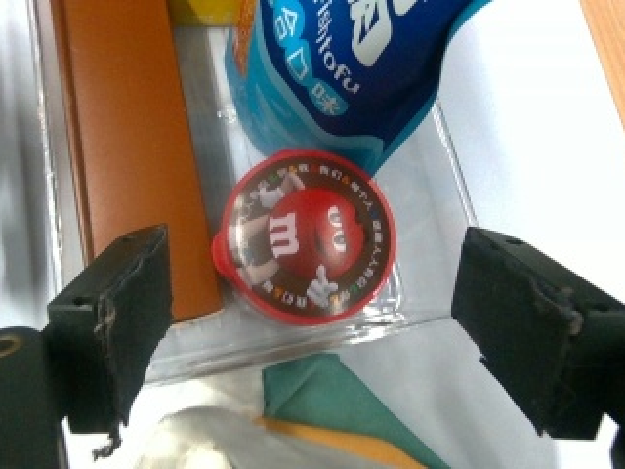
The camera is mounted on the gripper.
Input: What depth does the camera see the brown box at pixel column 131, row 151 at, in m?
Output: 0.169 m.
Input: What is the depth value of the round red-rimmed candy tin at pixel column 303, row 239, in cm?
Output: 14.3 cm.
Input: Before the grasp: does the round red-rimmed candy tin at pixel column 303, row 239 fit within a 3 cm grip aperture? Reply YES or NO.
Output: NO.
